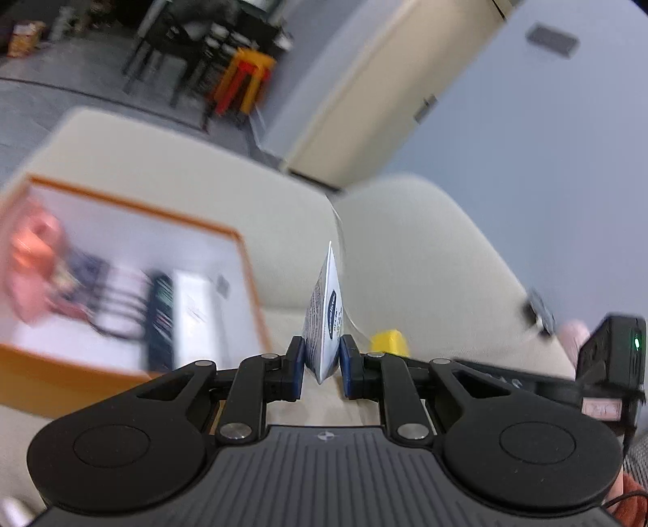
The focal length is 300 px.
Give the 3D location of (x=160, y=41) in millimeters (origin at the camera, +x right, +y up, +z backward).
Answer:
(-1118, 1473, -1256)

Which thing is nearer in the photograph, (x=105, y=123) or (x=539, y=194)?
(x=105, y=123)

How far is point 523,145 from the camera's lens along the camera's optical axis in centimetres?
61.8

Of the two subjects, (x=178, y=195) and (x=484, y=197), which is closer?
(x=178, y=195)

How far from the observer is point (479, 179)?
709mm

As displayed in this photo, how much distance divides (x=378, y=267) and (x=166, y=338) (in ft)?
1.288

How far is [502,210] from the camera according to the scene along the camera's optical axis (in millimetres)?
641

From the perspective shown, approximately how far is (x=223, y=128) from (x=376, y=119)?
1.098 m

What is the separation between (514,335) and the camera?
0.382m

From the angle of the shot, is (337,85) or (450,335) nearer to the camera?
(450,335)

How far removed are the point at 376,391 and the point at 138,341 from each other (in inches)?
11.12

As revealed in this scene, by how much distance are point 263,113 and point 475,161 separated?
71.57 inches

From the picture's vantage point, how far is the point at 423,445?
55mm

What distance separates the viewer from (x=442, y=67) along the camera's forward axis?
1.657 meters

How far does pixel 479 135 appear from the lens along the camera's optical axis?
730 mm

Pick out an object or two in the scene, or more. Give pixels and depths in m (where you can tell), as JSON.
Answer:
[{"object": "hand-cream tube", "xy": [324, 324], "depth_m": 0.121}, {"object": "dark bottle", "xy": [160, 308], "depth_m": 0.313}, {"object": "orange box", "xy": [244, 261]}]

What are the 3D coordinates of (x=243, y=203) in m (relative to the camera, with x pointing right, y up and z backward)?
(-0.153, 0.113, -0.481)

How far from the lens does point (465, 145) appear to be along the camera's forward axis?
0.766 meters
